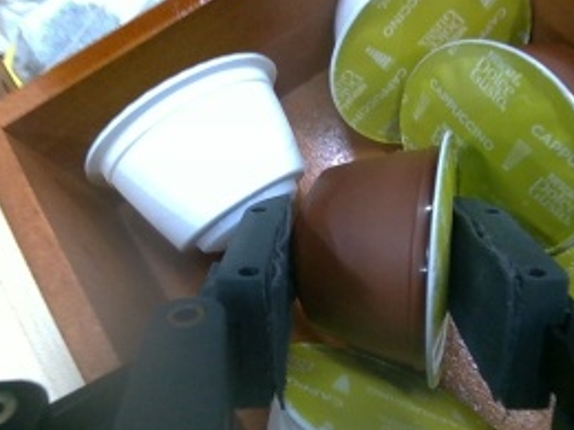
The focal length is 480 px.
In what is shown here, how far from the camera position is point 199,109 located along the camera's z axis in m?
0.104

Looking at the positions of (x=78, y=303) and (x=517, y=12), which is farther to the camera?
(x=517, y=12)

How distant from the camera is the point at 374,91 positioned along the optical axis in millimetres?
122

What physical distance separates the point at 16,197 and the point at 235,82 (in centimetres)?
5.0

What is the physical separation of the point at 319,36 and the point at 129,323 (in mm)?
93

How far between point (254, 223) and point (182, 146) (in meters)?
0.029

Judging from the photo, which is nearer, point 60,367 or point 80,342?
point 80,342

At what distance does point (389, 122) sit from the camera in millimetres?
130

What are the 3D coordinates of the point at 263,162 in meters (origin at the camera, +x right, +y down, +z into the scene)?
(-0.005, -0.012, 0.108)

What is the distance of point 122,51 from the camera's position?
0.356 feet

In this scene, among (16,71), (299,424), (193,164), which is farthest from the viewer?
(16,71)

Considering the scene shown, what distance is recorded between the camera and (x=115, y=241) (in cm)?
12.8

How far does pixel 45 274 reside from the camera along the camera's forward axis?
0.091 meters

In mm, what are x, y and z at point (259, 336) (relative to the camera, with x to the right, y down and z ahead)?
(-4, 18, 72)

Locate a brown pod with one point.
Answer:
[380,259]

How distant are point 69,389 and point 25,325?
24mm

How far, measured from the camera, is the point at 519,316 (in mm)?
65

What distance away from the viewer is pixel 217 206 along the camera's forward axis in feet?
0.345
